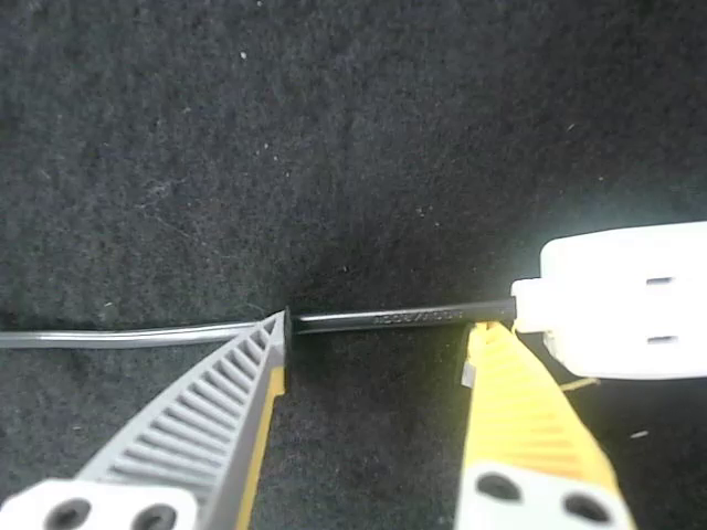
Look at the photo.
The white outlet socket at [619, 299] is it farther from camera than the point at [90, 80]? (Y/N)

N.

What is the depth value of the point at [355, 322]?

4.7 in.

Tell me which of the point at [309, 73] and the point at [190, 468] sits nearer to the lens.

The point at [190, 468].

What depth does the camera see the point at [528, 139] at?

4.4 in.

